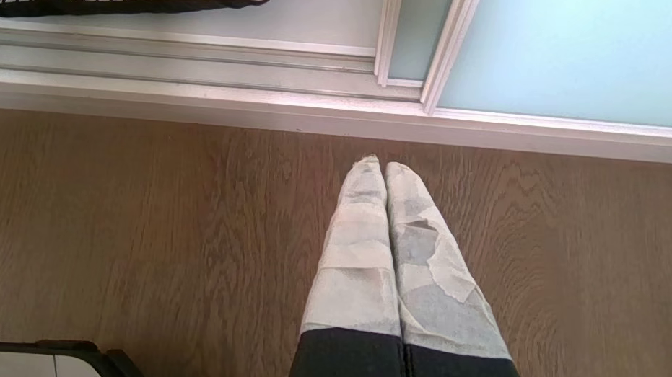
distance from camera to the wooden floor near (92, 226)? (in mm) It's about 678 millimeters away.
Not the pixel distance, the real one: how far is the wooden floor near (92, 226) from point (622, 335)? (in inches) I get 30.6 inches.
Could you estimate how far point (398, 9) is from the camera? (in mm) The camera is 517 millimeters from point (398, 9).
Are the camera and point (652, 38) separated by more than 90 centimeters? no
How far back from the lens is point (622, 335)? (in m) 0.640 meters from the camera.
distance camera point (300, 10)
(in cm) It's 69.2 centimeters away.
